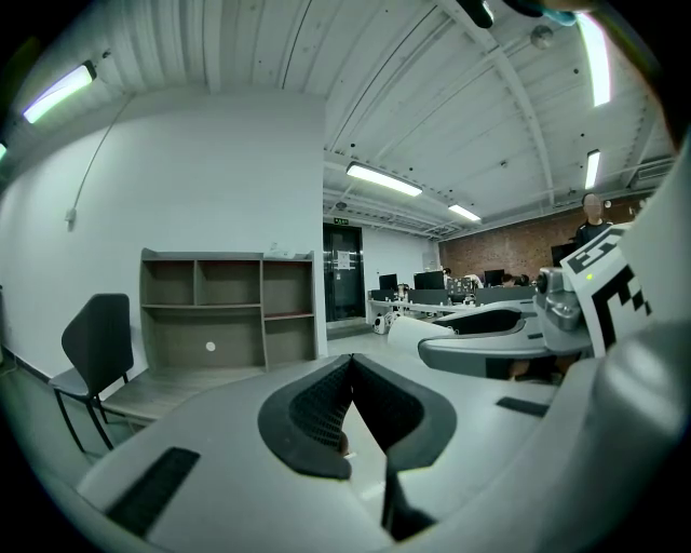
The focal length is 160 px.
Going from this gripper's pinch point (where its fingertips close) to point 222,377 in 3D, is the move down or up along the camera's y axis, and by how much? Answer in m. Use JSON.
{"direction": "down", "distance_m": 0.424}

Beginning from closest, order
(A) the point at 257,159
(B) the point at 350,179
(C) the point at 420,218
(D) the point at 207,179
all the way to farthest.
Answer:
1. (D) the point at 207,179
2. (A) the point at 257,159
3. (B) the point at 350,179
4. (C) the point at 420,218

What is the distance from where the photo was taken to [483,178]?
210.5 centimetres

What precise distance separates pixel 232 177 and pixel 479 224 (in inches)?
213.29

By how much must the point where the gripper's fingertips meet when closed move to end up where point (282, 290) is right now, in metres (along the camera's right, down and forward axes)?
(-0.357, 0.030, 0.741)

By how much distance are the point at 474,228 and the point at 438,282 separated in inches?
123.28

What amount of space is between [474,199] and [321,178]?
3588 millimetres

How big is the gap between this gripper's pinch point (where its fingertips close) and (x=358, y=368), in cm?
1.7

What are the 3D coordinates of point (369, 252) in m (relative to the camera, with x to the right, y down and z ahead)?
(0.577, -0.561, 4.011)

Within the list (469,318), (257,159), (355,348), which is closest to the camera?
(469,318)

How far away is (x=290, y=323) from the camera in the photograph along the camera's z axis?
855 millimetres

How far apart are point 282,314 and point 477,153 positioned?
9.856 ft

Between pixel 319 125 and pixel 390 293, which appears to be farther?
pixel 390 293

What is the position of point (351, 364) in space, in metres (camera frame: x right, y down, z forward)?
(0.003, 0.058, 0.098)

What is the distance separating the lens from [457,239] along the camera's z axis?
4.410m

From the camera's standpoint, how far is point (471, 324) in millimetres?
146

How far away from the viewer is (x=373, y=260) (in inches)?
158.45

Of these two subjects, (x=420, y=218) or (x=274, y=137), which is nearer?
(x=274, y=137)

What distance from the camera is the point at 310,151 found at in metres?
0.980

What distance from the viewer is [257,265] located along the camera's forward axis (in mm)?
801

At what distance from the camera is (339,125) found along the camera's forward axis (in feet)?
4.720

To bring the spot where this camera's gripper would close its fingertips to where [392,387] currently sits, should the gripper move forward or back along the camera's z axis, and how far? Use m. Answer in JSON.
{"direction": "back", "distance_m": 0.045}

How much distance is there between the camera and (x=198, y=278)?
0.592 meters

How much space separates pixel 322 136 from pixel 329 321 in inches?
133.92

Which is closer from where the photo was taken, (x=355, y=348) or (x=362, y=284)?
(x=355, y=348)

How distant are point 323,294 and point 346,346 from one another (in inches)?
87.60

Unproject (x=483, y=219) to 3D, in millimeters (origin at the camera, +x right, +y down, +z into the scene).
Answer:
(3809, -1534, 3649)
